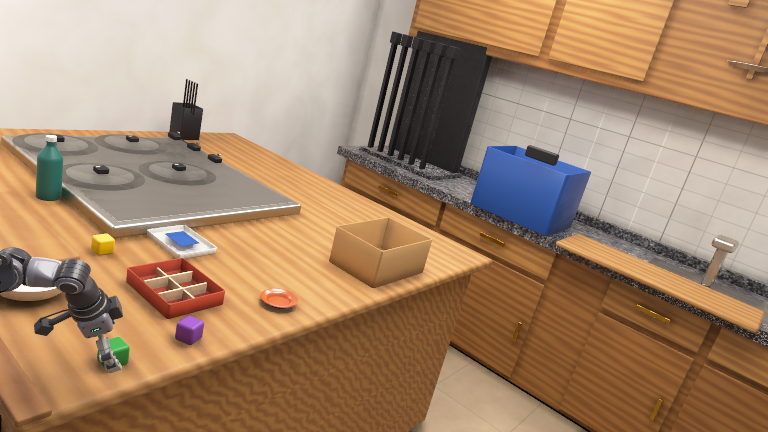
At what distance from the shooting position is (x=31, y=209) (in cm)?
177.3

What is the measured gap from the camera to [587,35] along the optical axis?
9.679ft

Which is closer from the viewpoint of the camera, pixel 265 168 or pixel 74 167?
pixel 74 167

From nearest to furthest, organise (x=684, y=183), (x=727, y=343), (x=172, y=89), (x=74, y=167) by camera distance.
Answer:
(x=74, y=167) < (x=727, y=343) < (x=684, y=183) < (x=172, y=89)

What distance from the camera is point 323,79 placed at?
4108 millimetres

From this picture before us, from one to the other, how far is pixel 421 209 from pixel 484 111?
0.848 metres

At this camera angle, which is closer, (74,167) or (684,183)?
(74,167)

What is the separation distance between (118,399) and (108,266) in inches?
21.72

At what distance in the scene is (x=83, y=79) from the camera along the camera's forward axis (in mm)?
2832

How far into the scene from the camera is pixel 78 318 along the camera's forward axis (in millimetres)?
1011

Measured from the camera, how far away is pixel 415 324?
2.146 metres

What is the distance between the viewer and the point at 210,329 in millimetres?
1387

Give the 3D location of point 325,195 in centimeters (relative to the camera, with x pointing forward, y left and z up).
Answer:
(266.1, 28.6, 10.0)

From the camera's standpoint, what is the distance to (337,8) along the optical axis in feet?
12.949

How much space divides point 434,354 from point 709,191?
5.734ft

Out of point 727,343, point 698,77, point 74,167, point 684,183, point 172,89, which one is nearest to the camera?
point 74,167

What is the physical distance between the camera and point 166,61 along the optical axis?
313.2cm

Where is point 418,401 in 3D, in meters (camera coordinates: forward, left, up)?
(2.473, -0.156, -0.841)

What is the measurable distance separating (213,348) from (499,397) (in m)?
2.094

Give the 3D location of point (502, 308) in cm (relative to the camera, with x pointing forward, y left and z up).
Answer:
(309.8, -67.3, -52.6)

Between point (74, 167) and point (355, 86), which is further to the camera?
point (355, 86)

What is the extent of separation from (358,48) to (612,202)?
223.9cm

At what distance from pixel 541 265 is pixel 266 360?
1836 millimetres
